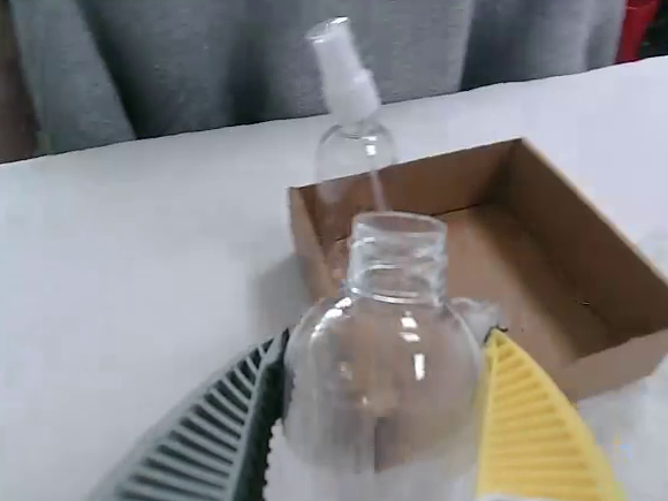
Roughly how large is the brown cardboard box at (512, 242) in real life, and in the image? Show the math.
Physical size ≈ 19.0 cm
Opposite edges: (428, 158), (645, 374)
Size in pixels = √((645 − 428)² + (374 − 158)²) = 306 px
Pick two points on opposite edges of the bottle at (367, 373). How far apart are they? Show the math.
Physical size ≈ 4.2 cm
Opposite edges: (285, 372), (479, 376)
Size in pixels = √((479 − 285)² + (376 − 372)²) = 194 px
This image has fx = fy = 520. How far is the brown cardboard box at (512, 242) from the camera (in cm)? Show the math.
Depth = focal length × physical size / size in pixels = 520 × 19.0 / 306 = 32.3 cm
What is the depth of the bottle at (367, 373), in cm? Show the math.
Depth = focal length × physical size / size in pixels = 520 × 4.2 / 194 = 11.3 cm
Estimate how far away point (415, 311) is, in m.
0.11
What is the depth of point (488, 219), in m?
0.41
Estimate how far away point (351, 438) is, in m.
0.11
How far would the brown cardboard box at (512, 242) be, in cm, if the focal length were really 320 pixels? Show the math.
Depth = focal length × physical size / size in pixels = 320 × 19.0 / 306 = 19.9 cm
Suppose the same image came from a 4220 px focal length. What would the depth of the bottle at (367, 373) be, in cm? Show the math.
Depth = focal length × physical size / size in pixels = 4220 × 4.2 / 194 = 91.4 cm
